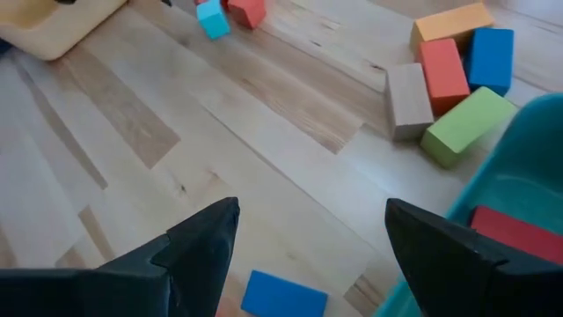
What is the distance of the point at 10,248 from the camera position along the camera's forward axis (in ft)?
1.021

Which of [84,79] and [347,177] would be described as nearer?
[347,177]

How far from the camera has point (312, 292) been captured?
0.211m

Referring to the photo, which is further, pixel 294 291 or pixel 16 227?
pixel 16 227

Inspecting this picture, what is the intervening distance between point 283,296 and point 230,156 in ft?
0.469

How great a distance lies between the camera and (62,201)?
0.321 meters

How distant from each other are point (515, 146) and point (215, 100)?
280 millimetres

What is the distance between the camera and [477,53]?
0.783 ft

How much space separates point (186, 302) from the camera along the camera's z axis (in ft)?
0.218

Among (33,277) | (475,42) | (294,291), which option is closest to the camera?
(33,277)

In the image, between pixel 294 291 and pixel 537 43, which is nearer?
pixel 294 291

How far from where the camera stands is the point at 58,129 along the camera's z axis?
1.224 ft

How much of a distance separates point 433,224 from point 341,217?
0.165m

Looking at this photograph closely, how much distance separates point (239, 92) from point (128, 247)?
7.78 inches

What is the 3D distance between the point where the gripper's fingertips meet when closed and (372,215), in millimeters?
143

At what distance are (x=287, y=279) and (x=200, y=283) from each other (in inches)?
6.75

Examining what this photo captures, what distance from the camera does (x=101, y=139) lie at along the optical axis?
1.133 ft

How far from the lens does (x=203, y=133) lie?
1.022 ft

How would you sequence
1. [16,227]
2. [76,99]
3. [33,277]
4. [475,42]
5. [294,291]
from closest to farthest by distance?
[33,277], [294,291], [475,42], [16,227], [76,99]

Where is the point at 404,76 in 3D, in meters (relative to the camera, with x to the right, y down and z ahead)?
(0.104, -0.073, 0.248)

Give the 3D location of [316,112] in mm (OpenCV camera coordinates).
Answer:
(31, -48, 289)

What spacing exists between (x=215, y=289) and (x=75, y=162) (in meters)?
0.348

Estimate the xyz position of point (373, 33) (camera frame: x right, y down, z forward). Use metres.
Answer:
(0.097, -0.139, 0.313)

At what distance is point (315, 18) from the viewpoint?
0.343 metres

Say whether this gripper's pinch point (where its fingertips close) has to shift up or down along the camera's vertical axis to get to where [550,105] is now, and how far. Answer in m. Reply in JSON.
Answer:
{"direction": "up", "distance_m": 0.050}

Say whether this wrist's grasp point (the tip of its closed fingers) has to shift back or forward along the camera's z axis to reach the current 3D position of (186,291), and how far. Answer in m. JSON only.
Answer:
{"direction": "back", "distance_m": 0.043}

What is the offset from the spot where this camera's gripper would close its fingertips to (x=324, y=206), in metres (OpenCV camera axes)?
(0.023, 0.022, 0.139)
